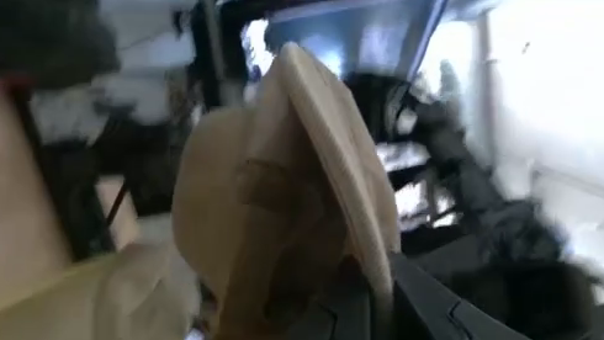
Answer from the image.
**Question:** i need the depth for the spot at pixel <130, 123>
Use inches. No need to be exact. Spell it out.
**Answer:** Twenty inches.

**Question:** How far away does the spot at pixel <130, 258> sit from the point where this was shot (inches)? No need to be exact. Spell it out.
**Answer:** Nineteen inches.

**Question:** Identify whichever of the spot at pixel <497, 137> and the spot at pixel <217, 91> lies farther from the camera.
**Answer:** The spot at pixel <497, 137>.

**Question:** Check if the spot at pixel <503, 154> is closer to camera than the spot at pixel <557, 72>.
**Answer:** No.

**Question:** Depth of the spot at pixel <53, 43> from the viewer (inches)? No need to be exact. Spell it out.
**Answer:** Thirteen inches.

**Question:** Estimate the true distance between the spot at pixel <130, 123> and the spot at pixel <497, 137>. Use inches. No need to be exact. Spell it out.
**Answer:** One hundred seventy inches.

